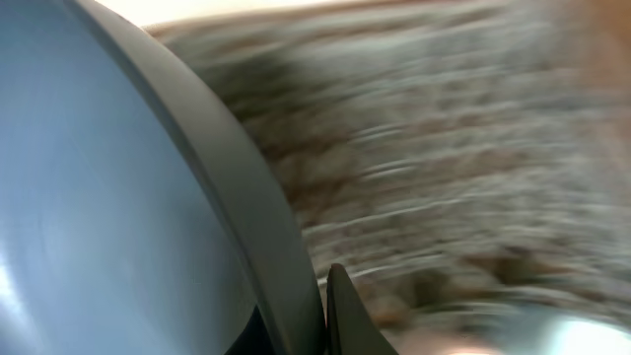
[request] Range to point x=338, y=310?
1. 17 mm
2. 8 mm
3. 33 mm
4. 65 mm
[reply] 4. 65 mm
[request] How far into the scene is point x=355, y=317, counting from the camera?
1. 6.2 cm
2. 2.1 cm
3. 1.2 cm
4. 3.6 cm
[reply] 1. 6.2 cm
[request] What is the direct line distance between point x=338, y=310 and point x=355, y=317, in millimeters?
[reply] 4 mm.
